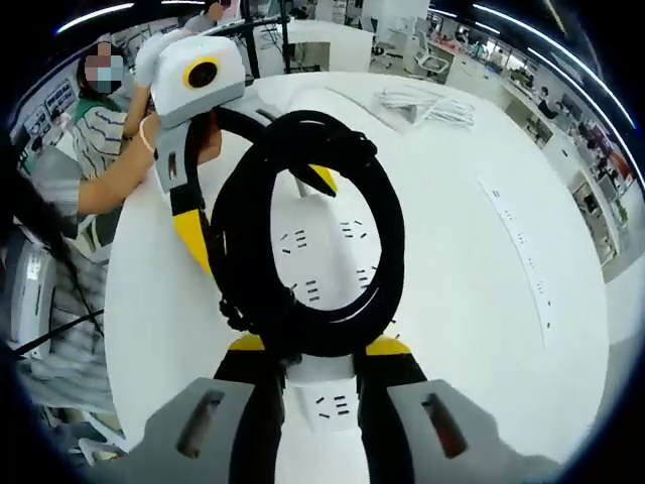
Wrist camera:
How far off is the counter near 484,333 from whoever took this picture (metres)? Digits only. 0.163
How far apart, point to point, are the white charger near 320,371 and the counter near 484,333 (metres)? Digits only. 0.194
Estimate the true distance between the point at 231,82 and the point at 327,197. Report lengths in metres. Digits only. 0.133
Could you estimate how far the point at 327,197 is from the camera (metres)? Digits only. 0.199
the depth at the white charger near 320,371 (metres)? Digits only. 0.089
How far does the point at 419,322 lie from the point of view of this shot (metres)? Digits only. 0.173
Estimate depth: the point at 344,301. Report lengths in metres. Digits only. 0.151
